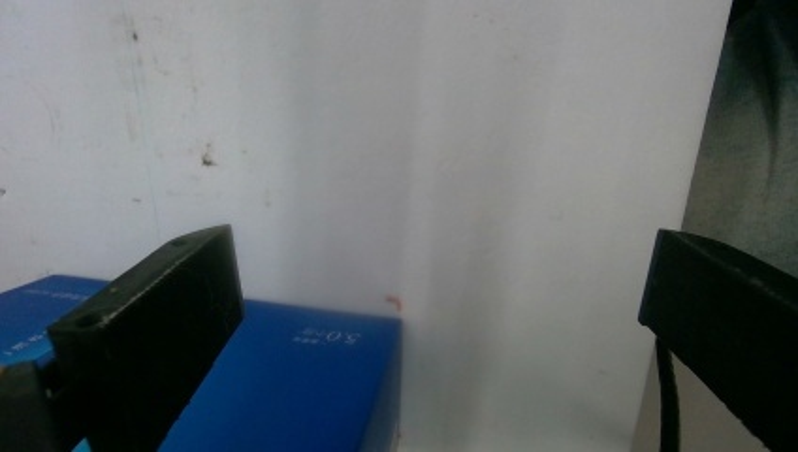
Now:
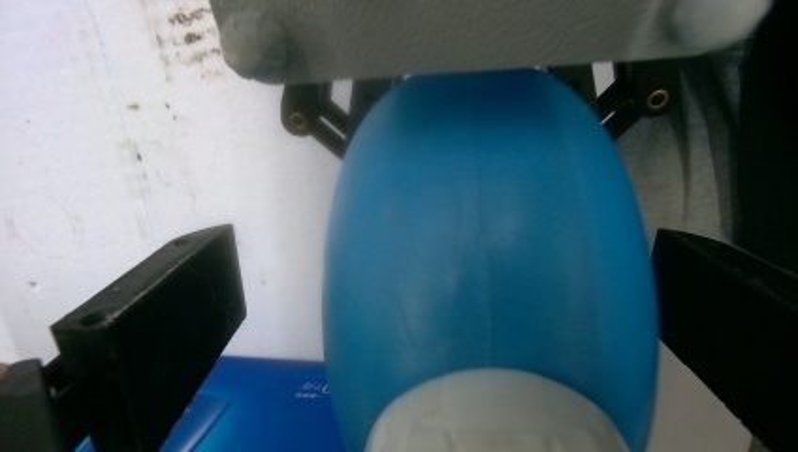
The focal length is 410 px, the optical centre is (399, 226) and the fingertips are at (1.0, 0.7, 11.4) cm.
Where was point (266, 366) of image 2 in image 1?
[262, 310]
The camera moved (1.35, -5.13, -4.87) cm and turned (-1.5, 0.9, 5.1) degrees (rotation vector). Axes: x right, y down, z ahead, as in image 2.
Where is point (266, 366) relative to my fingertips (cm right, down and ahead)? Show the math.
In image 1: (262, 310)
Lens distortion: small
Corrected for the turn = (262, 310) rotated by (1.5, -0.9, -5.1) degrees = (263, 311)
Disparity in y = 311 - 366 = -55 px
Pixels from centre = 311 - 226 = 85 px
Depth = (focal length * move down - pixels from centre * move ahead) / disparity = (410 * (-5.13) - 85 * (-4.87)) / (-55) = (-2103.3 - (-413.95)) / (-55) = -1689.35 / (-55) = 30.7 cm
Right of the camera = (x - centre x) * depth / focal length = (266 - 399) * 30.7 / 410 = -10.0 cm
Down from the camera = (y - centre y) * depth / focal length = (366 - 226) * 30.7 / 410 = 10.5 cm
From the fingertips = (right, down, depth) - fingertips = (-10.0, 10.5, 30.7) - (1.0, 0.7, 11.4) = (-11.0, 9.8, 19.3) cm
If I closed now, would that point be between the fingertips? no
